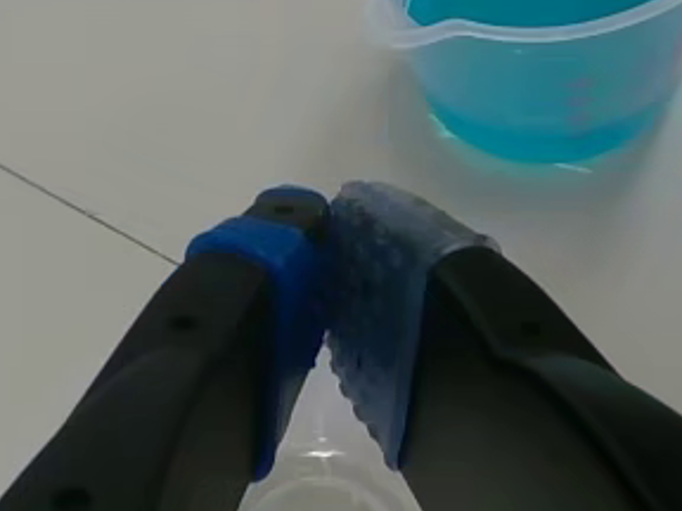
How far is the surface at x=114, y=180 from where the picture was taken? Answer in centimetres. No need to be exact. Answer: 30
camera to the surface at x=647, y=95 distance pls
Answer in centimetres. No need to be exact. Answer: 24
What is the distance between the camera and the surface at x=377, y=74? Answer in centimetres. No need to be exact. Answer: 29
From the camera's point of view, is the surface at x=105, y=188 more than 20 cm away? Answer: Yes.
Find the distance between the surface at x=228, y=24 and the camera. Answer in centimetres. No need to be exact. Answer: 31
